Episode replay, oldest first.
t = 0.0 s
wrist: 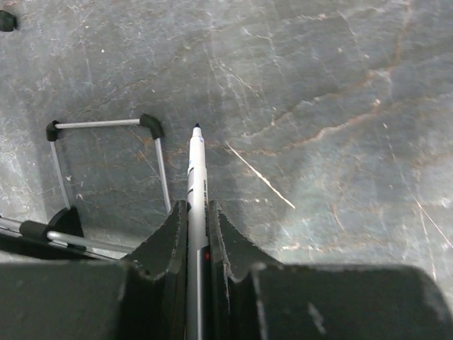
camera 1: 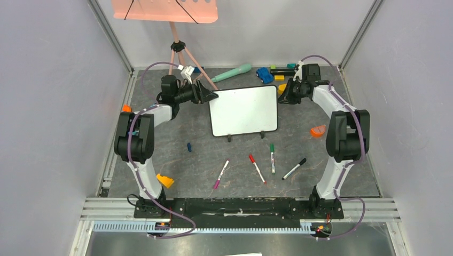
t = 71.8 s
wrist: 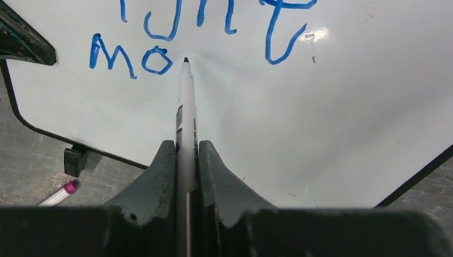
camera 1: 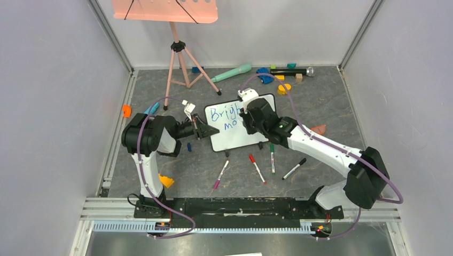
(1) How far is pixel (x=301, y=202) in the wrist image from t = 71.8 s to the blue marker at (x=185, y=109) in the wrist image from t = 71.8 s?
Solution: 15.6 centimetres
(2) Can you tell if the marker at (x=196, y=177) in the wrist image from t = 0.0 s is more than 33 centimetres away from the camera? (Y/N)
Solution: N
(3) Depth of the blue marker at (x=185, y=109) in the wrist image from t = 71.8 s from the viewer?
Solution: 15.3 centimetres
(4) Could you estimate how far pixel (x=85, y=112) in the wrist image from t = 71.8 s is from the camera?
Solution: 24.1 centimetres
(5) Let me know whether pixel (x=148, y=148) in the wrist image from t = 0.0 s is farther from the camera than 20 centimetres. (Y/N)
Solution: Y
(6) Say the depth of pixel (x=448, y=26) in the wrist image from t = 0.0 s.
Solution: 15.9 centimetres
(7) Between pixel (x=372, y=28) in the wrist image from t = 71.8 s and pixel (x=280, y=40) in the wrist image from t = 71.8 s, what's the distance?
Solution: 4.3 centimetres
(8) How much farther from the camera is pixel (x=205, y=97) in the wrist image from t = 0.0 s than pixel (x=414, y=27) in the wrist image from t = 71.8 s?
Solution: 7.2 centimetres
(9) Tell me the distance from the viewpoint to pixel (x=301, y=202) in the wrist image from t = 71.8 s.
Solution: 26.9 centimetres
